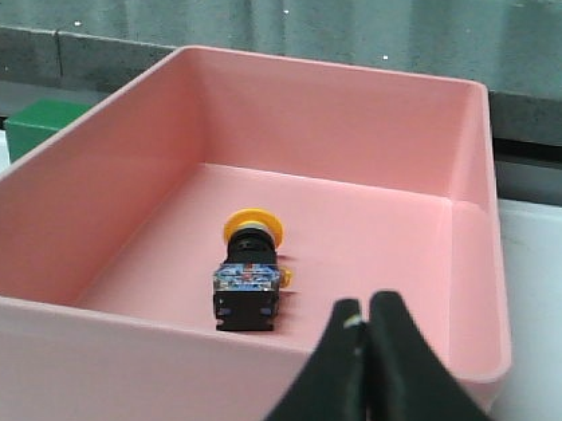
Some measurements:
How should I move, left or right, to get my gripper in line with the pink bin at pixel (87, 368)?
left
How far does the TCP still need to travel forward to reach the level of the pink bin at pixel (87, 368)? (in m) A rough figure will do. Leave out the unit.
0.11
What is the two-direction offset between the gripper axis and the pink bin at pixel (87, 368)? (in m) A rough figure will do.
0.10 left, 0.09 down
